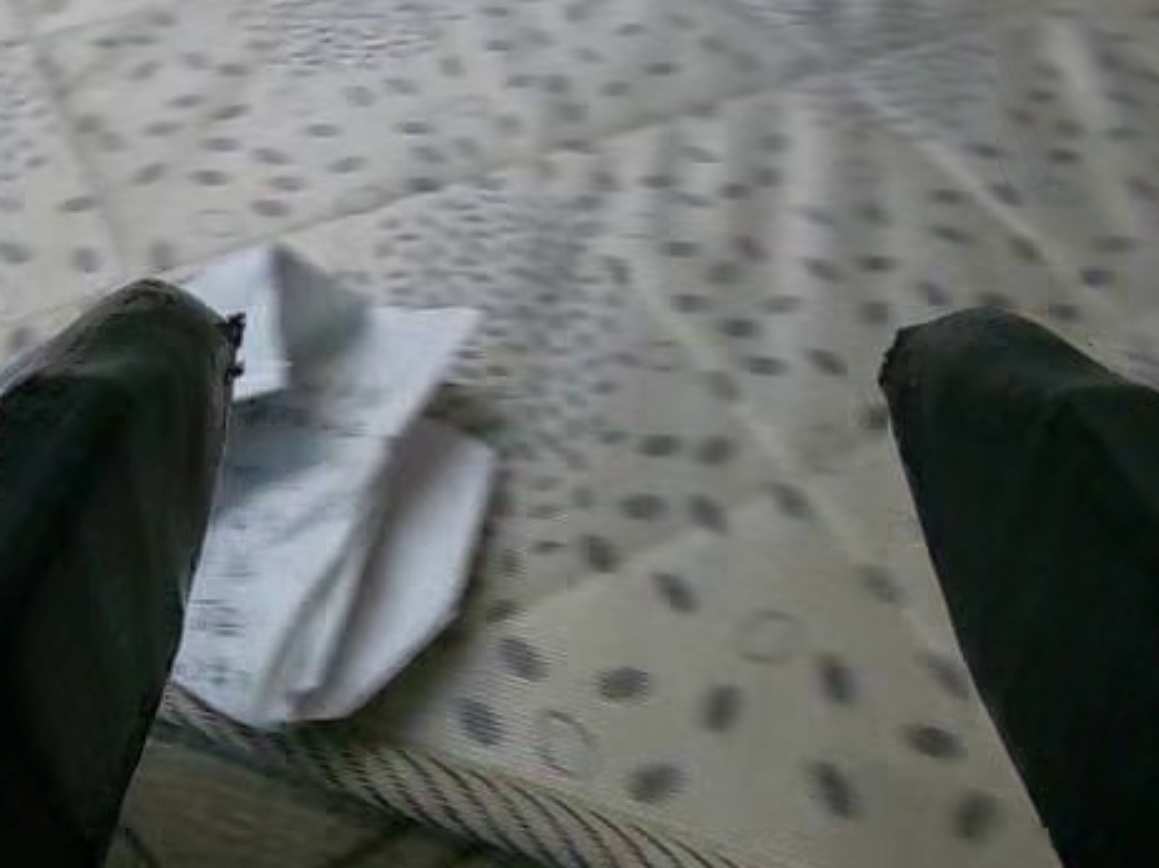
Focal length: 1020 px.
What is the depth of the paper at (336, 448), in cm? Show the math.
Real size ≈ 7.6 cm
Edges: (331, 715), (340, 283)
Apparent size = √((340 − 331)² + (715 − 283)²) = 432 px
Distance from the camera = focal length × real size ÷ apparent size = 1020 × 7.6 ÷ 432 = 17.9 cm
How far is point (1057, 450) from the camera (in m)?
0.07
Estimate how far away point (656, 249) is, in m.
0.24
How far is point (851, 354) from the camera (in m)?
0.22
